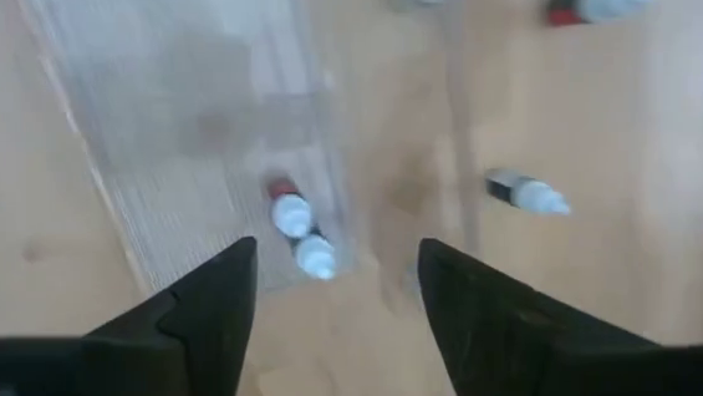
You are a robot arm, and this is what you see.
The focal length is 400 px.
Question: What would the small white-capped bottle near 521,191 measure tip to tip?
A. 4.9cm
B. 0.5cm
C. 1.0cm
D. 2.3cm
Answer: A

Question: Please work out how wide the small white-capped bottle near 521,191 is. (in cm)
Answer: 1.8cm

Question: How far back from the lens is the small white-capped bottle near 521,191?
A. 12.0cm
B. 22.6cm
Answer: B

